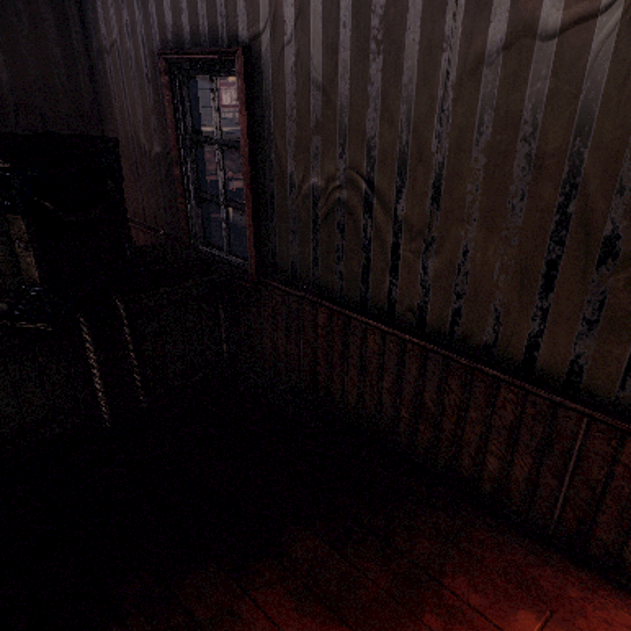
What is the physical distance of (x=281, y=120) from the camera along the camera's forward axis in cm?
343

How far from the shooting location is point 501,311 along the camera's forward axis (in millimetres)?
2593

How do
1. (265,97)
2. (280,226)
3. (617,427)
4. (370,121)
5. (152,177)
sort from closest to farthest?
1. (617,427)
2. (370,121)
3. (265,97)
4. (280,226)
5. (152,177)

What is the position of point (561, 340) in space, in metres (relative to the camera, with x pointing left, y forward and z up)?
(-1.14, 2.39, -0.13)

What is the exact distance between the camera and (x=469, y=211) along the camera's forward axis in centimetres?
259

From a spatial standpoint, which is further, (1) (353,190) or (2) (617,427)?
(1) (353,190)

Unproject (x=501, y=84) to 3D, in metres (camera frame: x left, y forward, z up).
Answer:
(-0.80, 2.34, 0.97)

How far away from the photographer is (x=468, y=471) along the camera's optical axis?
2.96 m

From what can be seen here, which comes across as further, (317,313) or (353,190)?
(317,313)

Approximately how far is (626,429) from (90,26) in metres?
5.25

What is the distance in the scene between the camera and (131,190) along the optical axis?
530 cm

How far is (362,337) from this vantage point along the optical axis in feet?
11.0

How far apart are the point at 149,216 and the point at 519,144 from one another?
376 centimetres

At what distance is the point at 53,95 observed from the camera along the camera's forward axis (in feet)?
16.4

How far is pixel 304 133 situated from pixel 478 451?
2.14m

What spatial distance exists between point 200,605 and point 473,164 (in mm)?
2425

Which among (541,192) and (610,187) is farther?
(541,192)

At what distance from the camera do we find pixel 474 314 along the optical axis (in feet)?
8.90

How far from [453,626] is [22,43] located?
5.40 metres

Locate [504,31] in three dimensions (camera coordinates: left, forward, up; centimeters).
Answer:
(-78, 228, 114)

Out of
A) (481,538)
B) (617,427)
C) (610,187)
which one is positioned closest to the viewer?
(610,187)

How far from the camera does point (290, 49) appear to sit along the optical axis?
127 inches

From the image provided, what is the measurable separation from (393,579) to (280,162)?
2603 millimetres
